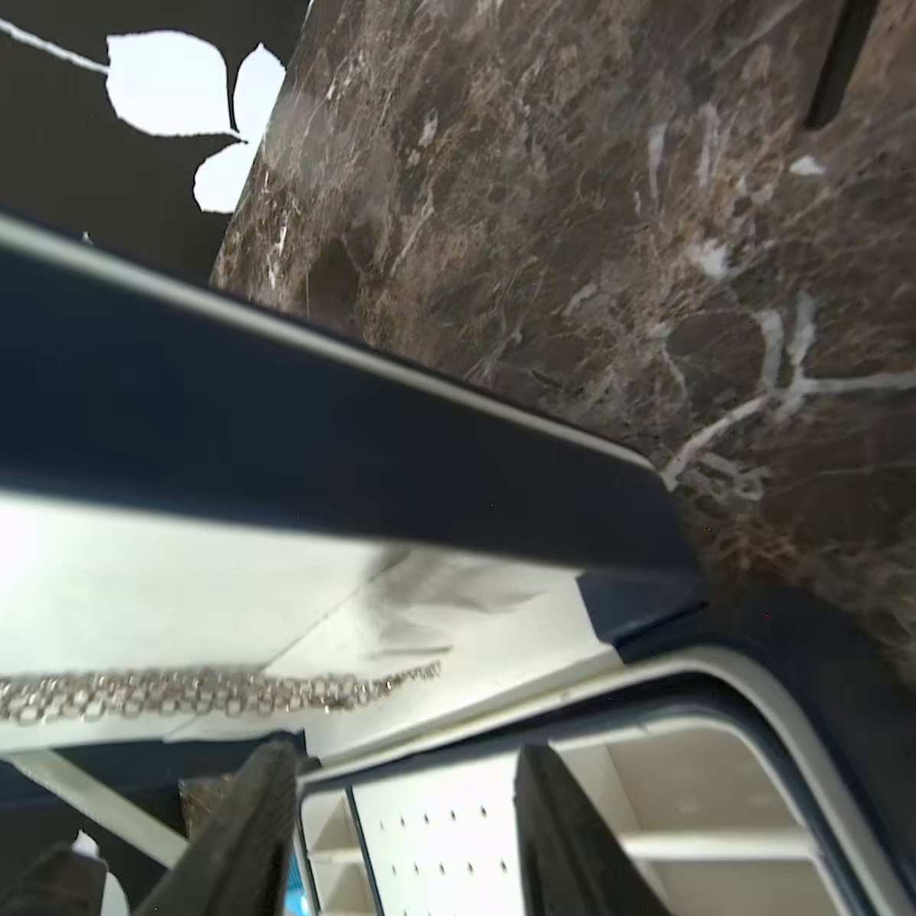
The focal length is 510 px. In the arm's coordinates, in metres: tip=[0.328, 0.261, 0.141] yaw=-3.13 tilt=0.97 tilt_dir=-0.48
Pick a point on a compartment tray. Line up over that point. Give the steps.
Compartment tray: pixel (433, 833)
Going straight down, the gripper lands at: (584, 675)
Offset right in the picture ≈ -0.052 m
Offset up in the picture ≈ -0.070 m
Picture right, in the arm's axes = (cos(yaw), sin(yaw)) = (cos(-3.13), sin(-3.13)) = (-1.000, -0.012)
Picture up, in the arm's axes = (-sin(yaw), cos(yaw)) = (0.012, -1.000)
Move = offset right · picture right + offset up · picture up = -0.052 · (-1.000, -0.012) + (-0.070) · (0.012, -1.000) = (0.051, 0.071) m
Goal = tip + move = (0.328, 0.261) + (0.051, 0.071) = (0.379, 0.332) m
Distance to move = √(0.051² + 0.071²) = 0.087 m
Lined up to begin with (within 0.02 m)? 0.087 ≥ 0.02, so no
